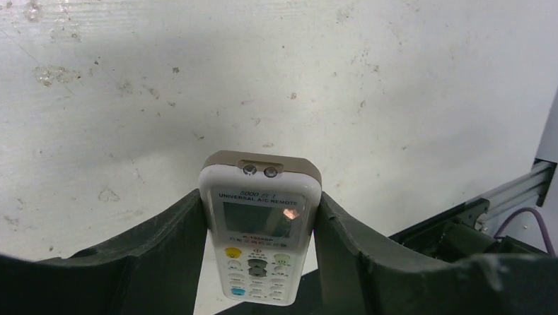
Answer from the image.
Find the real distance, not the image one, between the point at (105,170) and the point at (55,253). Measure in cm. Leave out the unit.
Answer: 6.5
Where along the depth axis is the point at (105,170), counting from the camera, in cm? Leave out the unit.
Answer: 19.6
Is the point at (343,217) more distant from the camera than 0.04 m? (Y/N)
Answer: Y
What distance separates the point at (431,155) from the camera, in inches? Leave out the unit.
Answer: 14.6
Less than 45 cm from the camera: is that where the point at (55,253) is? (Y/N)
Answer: Y
